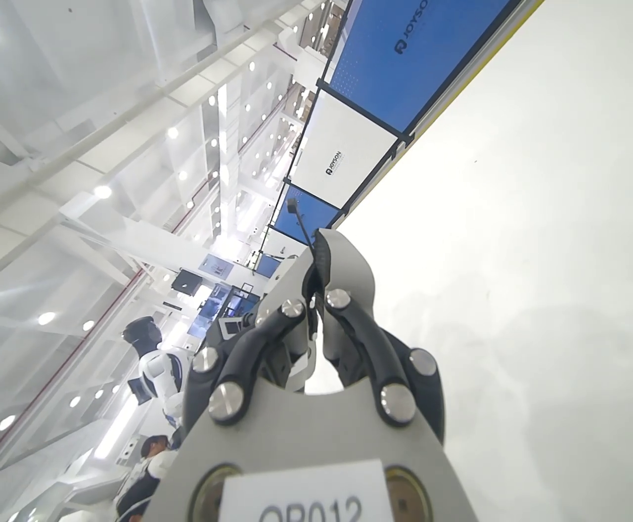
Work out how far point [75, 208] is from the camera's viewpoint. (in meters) 3.86 metres from the camera.
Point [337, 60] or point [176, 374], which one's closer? Point [176, 374], it seems.
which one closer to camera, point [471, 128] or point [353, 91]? Point [471, 128] is closer to the camera.
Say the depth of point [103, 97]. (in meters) It's about 4.26 metres away.
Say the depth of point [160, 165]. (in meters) Maybe 5.44 metres.
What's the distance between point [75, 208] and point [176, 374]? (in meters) Looks like 4.52 metres.
